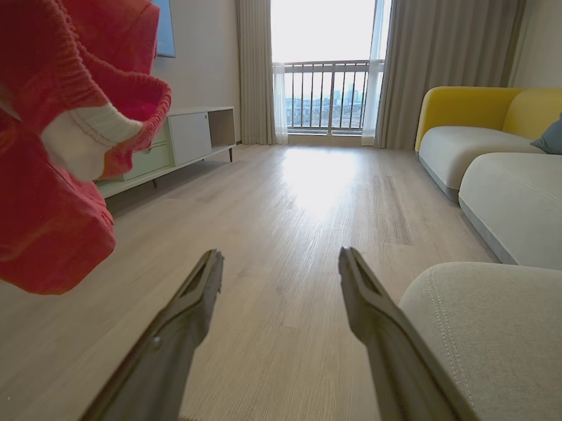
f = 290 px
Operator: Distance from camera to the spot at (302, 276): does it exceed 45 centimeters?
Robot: yes
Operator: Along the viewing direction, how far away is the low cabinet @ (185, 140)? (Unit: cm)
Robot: 195.7 centimeters
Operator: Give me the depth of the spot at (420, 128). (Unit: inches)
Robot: 103.5 inches
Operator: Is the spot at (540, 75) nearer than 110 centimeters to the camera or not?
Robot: no
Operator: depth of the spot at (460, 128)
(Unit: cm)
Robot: 207.8 centimeters
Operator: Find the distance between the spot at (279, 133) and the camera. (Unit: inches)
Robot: 143.2 inches
